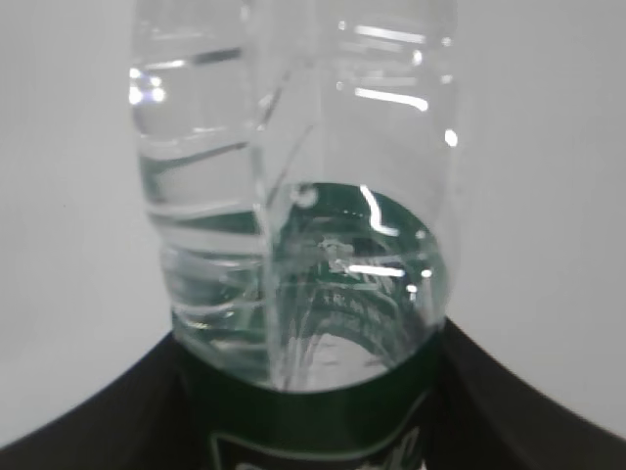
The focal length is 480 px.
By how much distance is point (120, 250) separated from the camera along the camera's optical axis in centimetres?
39.4

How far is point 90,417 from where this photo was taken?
7.2cm

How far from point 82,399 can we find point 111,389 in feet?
1.012

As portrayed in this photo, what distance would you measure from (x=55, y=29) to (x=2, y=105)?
0.239 ft

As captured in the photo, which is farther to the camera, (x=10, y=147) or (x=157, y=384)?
(x=10, y=147)

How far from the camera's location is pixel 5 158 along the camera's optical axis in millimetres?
268

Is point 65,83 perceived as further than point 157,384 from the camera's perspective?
Yes

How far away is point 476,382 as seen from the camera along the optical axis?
0.081 meters

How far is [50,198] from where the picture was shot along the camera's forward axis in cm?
30.6

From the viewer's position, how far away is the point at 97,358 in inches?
14.23

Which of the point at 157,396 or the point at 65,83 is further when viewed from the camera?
the point at 65,83

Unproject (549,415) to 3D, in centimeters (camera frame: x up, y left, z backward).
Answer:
(-2.9, -3.5, -7.2)

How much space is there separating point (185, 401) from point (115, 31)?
14.51 inches

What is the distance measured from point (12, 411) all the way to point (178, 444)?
247 millimetres

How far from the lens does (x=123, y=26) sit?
39.5 centimetres

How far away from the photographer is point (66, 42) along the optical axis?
0.320 metres

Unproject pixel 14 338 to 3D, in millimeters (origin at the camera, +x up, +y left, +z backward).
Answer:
(-69, 171, -275)

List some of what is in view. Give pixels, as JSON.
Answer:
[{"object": "water bottle", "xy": [304, 216]}]
